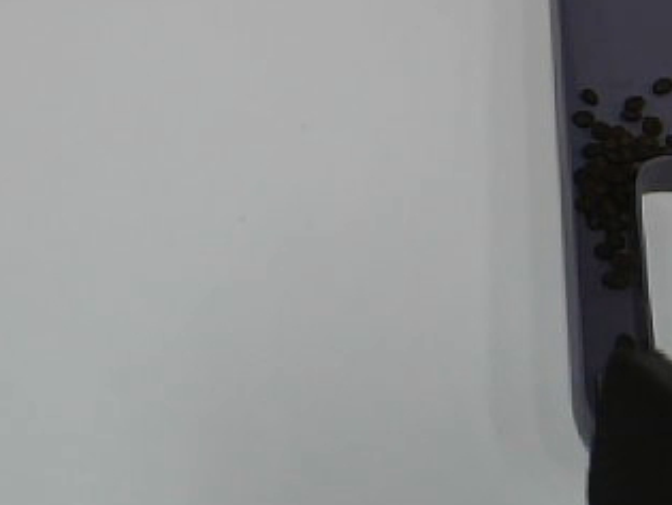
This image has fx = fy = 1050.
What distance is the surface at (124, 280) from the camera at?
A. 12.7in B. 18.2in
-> B. 18.2in
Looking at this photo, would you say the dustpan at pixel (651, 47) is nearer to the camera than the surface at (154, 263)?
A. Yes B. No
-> B. No
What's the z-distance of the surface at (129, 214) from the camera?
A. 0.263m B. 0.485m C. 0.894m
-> B. 0.485m
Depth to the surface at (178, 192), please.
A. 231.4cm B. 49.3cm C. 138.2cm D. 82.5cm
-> B. 49.3cm
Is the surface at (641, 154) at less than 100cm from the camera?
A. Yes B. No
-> A. Yes
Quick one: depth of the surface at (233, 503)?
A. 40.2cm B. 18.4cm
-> A. 40.2cm
